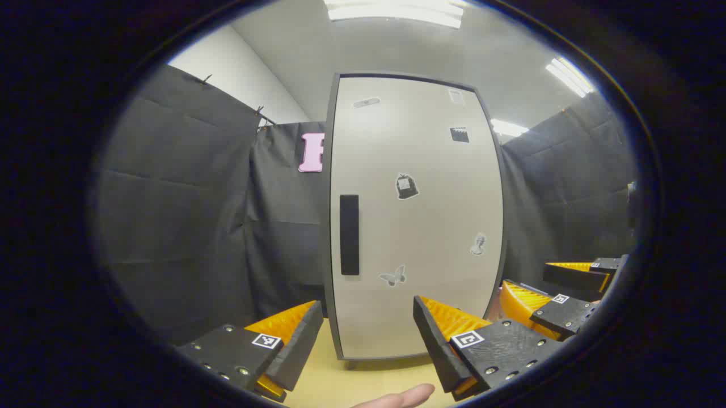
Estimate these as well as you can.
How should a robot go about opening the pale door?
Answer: Grip or hook the dark strip near its left edge and pull gently.
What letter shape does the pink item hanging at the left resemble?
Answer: It is shaped like a capital letter F or part of an E.
I want to know how far the point at (453, 317) is from the camera. [centimetres] Leave out the unit.
Answer: 9.1
What is the depth separation between the shut cabinet door at (417, 226) and the point at (359, 70), the farther of the two in centimetres? Leave out the unit.
Answer: 5.1
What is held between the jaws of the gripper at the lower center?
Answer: Nothing
Tell me: the point at (375, 321) or the point at (316, 73), which is nearer the camera?
Answer: point at (375, 321)
Please report the distance between the lens and the dark vertical handle at (349, 234). [centimetres] Leave out the unit.
Answer: 31.4
